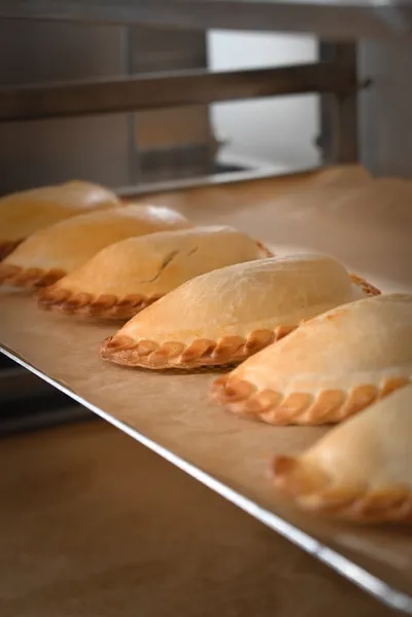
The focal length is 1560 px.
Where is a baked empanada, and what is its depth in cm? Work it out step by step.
Position in the image: (231, 313)
Opposite edges: (101, 356), (346, 274)
Size in the image = √((346 − 101)² + (356 − 274)²) = 258 px
Physical size ≈ 15.5 cm
Distance from the camera = focal length × physical size / size in the image = 1560 × 15.5 / 258 = 93.7 cm
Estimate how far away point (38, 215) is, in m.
1.191
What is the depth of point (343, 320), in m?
0.860
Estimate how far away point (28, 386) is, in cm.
137.1
